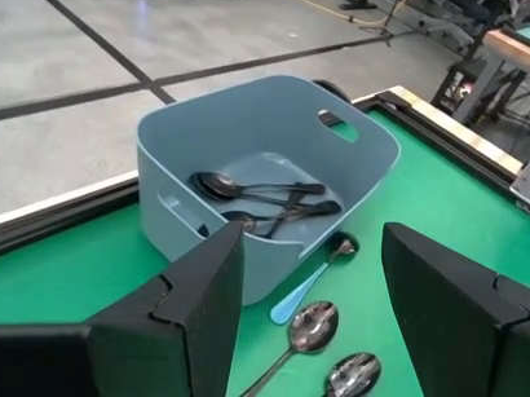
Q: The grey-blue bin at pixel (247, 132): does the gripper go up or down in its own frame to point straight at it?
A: down
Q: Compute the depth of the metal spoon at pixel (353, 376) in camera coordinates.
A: roughly 14.0 inches
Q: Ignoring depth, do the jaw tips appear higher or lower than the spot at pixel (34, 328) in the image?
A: higher
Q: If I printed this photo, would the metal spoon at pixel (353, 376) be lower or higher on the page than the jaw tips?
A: lower
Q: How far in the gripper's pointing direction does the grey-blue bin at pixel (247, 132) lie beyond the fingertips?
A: roughly 16.4 inches
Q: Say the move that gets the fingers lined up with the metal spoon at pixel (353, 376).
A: right 2.2 inches; down 9.2 inches
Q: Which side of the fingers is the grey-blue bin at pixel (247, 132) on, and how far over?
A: left 1.9 inches
